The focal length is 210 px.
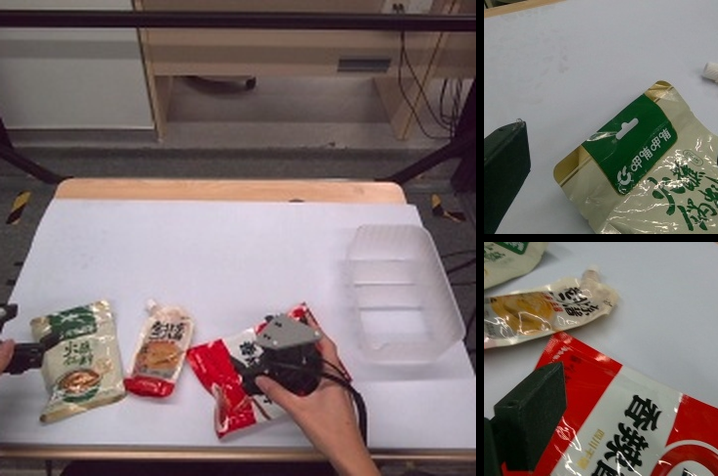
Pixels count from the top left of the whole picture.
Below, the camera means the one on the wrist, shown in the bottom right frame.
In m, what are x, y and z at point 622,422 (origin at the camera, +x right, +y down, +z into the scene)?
(0.015, 0.046, 0.151)

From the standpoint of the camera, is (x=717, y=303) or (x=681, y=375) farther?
(x=717, y=303)

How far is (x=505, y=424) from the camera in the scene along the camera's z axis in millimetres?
67

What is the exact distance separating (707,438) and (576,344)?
0.428 ft

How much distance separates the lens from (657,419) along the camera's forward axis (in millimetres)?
157

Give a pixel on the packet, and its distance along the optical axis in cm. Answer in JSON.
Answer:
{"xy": [638, 421], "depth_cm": 15.4}

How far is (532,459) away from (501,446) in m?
0.01

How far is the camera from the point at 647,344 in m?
0.21

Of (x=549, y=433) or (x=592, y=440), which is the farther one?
(x=592, y=440)

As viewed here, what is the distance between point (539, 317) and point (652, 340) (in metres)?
0.11

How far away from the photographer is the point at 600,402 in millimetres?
155

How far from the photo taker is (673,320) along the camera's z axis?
0.23 m

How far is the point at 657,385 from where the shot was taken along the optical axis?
17.8 centimetres

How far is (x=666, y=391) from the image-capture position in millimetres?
175

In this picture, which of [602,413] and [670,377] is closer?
[602,413]

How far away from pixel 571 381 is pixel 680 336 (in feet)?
0.42

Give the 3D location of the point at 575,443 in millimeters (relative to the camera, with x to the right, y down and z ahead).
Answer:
(-16, 53, 137)

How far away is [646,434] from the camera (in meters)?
0.15
